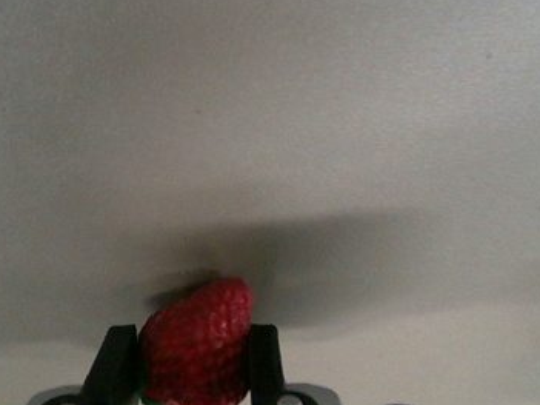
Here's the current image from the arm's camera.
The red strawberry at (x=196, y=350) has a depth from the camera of 146 millimetres.
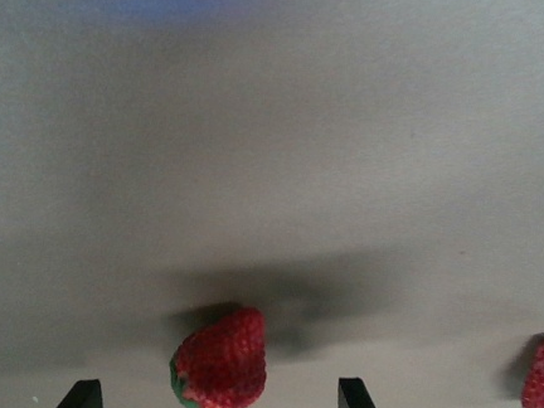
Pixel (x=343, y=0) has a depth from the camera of 121 millimetres.
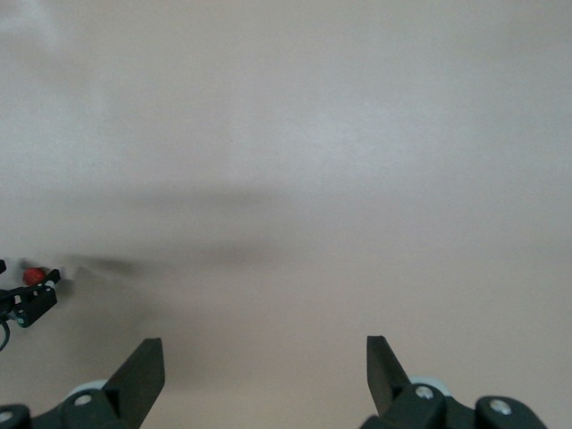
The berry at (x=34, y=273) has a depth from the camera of 569 millimetres.
